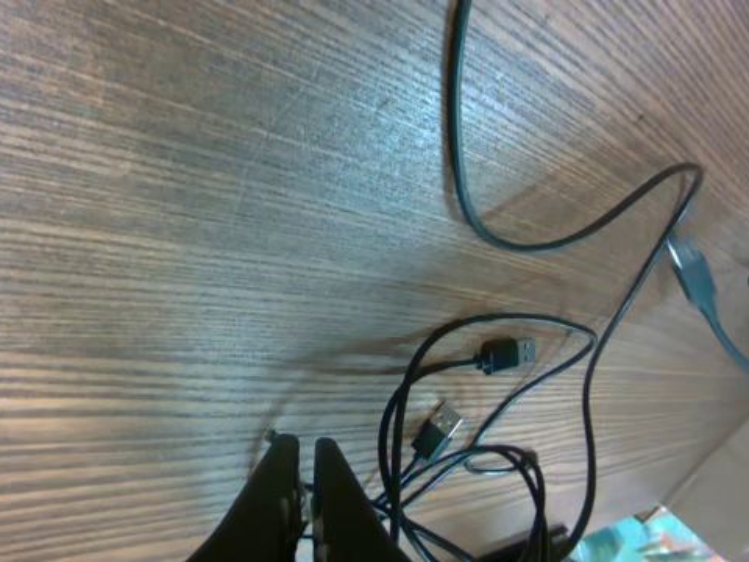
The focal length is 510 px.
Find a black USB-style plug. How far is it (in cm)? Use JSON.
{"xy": [440, 426], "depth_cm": 25.6}
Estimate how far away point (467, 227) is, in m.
0.185
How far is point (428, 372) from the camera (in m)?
0.228
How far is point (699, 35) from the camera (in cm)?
18.5
